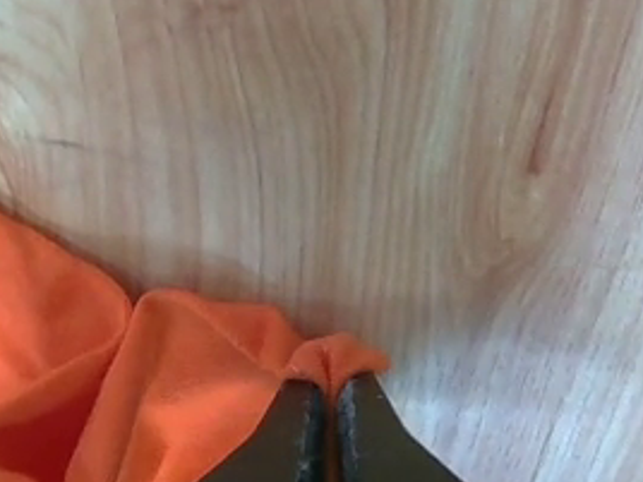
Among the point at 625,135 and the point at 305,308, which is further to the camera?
the point at 305,308

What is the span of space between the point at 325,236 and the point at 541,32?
0.139 feet

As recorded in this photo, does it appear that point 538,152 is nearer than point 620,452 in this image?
Yes

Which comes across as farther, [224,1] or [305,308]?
[305,308]

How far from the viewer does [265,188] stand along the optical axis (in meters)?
0.136

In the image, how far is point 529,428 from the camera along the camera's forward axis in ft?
0.485

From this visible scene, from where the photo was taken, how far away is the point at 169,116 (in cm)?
13.4

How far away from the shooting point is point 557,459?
0.491 feet

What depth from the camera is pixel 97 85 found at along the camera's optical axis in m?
0.134

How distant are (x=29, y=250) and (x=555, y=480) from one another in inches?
3.64

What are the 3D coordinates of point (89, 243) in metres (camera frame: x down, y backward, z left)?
(0.000, -0.146, 0.036)

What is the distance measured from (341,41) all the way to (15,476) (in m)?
0.091

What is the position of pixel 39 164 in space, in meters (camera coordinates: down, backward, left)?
(-0.012, -0.141, 0.042)

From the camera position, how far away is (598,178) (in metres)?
0.126

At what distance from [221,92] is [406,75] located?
0.026 m

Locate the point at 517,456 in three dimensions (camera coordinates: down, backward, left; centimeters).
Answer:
(3.5, -15.1, -3.2)

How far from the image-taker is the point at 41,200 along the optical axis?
144mm

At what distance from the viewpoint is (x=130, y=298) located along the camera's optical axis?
0.149 metres

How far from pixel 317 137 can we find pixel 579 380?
0.055m

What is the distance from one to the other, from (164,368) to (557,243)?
64 millimetres

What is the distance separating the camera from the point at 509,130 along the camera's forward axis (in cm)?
12.6
